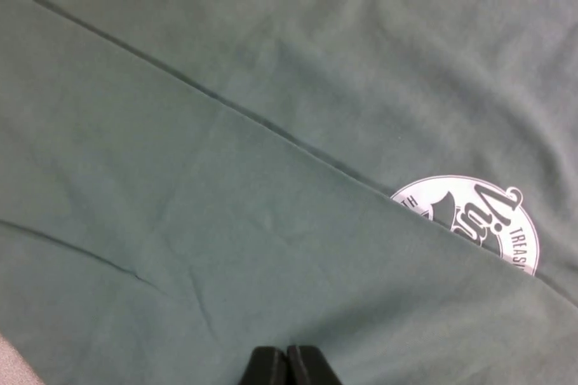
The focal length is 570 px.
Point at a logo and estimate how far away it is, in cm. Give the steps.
Pixel: (479, 210)
Endpoints: (462, 235), (491, 184)
Size in the image = √((491 − 462)² + (235 − 184)²) = 59 px
Actual size ≈ 3.0 cm
Distance from the camera = focal length × actual size ÷ size in the image = 570 × 3.0 ÷ 59 = 29.0 cm
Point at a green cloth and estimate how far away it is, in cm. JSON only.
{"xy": [143, 157], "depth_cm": 30.2}
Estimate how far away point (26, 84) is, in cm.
31.2
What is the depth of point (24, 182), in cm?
30.8
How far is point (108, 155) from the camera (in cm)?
30.5
